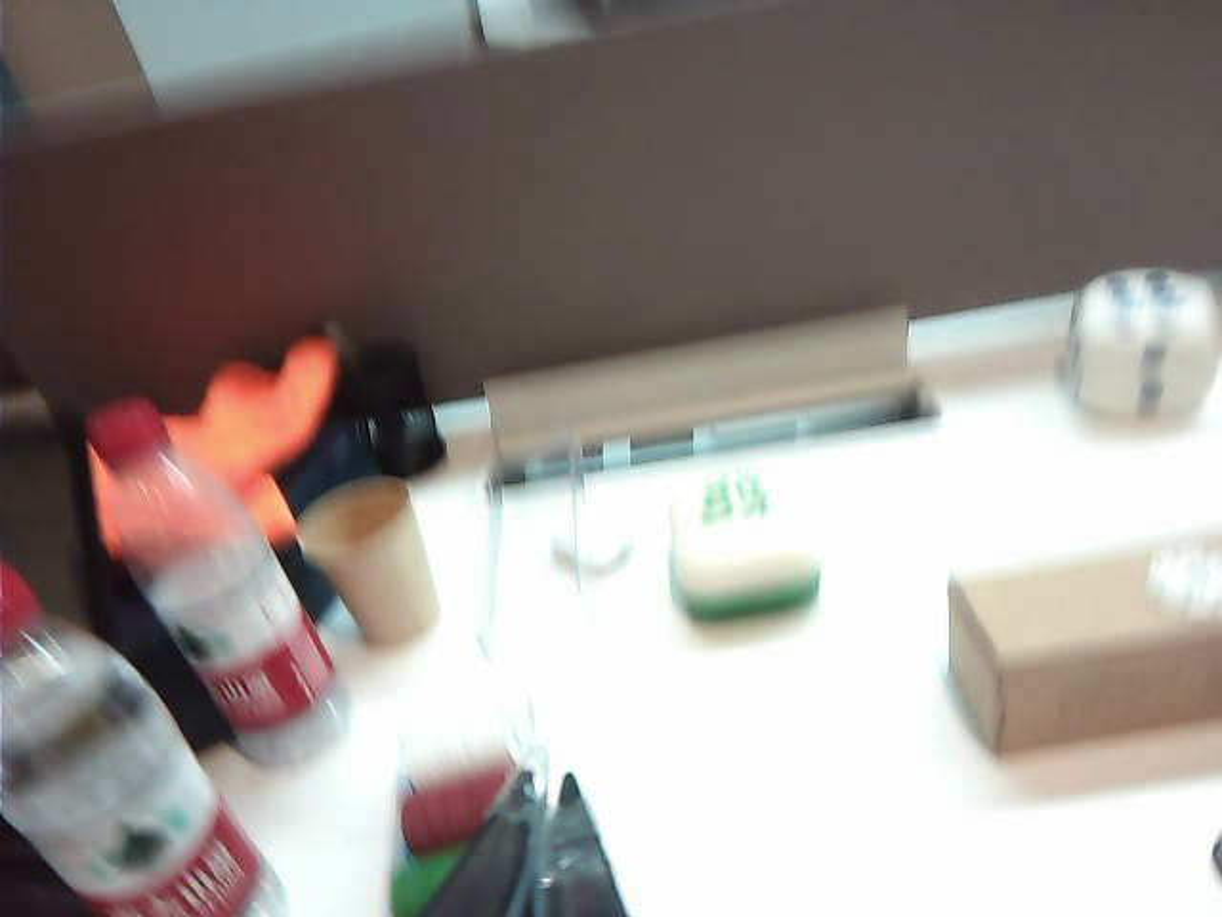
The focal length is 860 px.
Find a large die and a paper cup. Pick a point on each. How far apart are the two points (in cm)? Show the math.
Large die: at (1142, 352), depth ≈ 59.2 cm
Paper cup: at (358, 530), depth ≈ 56.6 cm
Offset in the image plane ≈ 53.9 cm
Depth offset = 59.2 - 56.6 = 2.6 cm
Distance = √(offset in the image plane² + depth offset²) = √(53.9² + 2.6²) = 54.0 cm
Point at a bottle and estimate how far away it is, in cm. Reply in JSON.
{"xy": [201, 562], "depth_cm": 42.5}
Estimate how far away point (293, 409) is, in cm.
66.7
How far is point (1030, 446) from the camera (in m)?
0.624
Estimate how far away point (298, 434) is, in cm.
64.0
